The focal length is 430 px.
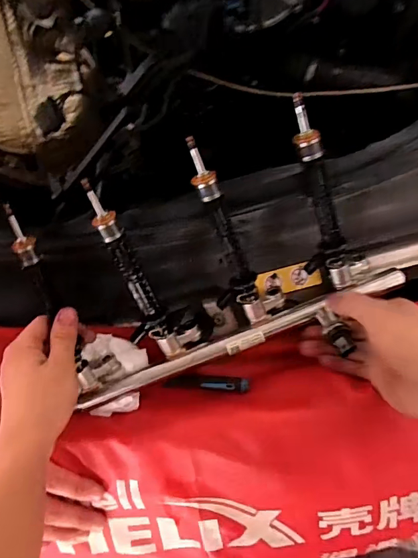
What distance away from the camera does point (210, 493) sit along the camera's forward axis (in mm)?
401

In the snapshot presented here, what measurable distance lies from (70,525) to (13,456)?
135 mm

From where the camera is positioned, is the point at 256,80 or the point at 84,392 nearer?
the point at 84,392

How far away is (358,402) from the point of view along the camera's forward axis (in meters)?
0.374

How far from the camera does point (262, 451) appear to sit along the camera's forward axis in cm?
39.0

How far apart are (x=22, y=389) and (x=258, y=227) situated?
25.2 cm

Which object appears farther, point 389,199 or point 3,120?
point 3,120

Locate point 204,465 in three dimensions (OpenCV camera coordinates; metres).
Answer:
(-0.004, 0.169, 0.392)

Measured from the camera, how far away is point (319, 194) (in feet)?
1.236

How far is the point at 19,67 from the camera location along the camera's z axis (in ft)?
1.565

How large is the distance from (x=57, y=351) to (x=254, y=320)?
0.608ft

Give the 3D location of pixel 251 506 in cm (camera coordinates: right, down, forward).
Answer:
(4.0, 21.3, 40.6)

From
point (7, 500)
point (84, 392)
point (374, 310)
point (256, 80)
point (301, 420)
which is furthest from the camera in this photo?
point (256, 80)

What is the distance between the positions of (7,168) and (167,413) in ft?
1.165

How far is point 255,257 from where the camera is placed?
0.425 m

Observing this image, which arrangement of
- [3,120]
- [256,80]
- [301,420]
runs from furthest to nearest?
1. [256,80]
2. [3,120]
3. [301,420]

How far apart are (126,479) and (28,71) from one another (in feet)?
1.471

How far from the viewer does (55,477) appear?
0.393 meters

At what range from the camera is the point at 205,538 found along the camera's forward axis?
41.9 centimetres

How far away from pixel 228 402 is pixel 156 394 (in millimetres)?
77

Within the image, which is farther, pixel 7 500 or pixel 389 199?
pixel 389 199

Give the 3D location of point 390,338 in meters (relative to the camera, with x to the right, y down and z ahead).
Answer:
(0.133, 0.044, 0.317)

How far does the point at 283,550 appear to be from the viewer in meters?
0.429
